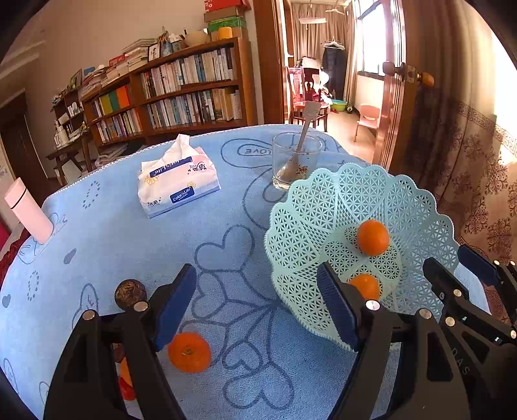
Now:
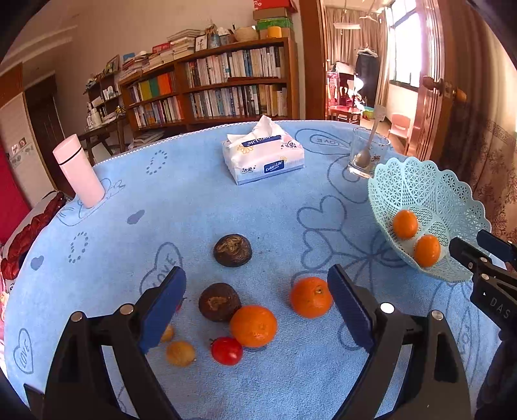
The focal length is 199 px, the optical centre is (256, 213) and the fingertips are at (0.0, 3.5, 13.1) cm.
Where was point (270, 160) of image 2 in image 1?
[176, 189]
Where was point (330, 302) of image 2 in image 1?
[211, 358]
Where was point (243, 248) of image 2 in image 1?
[135, 296]
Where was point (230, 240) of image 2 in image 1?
[123, 288]
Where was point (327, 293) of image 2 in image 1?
[205, 351]
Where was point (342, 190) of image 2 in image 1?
[255, 215]
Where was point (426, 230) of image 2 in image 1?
[366, 259]
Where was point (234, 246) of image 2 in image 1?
[126, 294]
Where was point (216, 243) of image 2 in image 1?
[116, 288]
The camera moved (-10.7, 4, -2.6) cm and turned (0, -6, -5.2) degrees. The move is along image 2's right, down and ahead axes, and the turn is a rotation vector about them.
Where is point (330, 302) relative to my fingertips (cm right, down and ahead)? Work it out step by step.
In image 1: (211, 358)
Lens distortion: too large to triangulate
Depth ≈ 15.6 cm
Right of the camera ≈ 6.6 cm
Down from the camera ≈ 7.9 cm
Offset = (right, down, depth) - fingertips = (6.6, 7.9, 15.6) - (0.0, 3.5, 13.1) = (6.6, 4.4, 2.5) cm
Would the fingertips close on that exact spot? no
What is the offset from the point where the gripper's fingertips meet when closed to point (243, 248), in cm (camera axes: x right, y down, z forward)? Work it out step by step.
In image 1: (135, 296)
Lens distortion: too large to triangulate
Depth ≈ 21.3 cm
Right of the camera ≈ -1.4 cm
Down from the camera ≈ 3.9 cm
Offset = (right, down, depth) - fingertips = (-1.4, 3.9, 21.3) - (0.0, 3.5, 13.1) = (-1.4, 0.4, 8.2) cm
Would the fingertips close on that exact spot? no
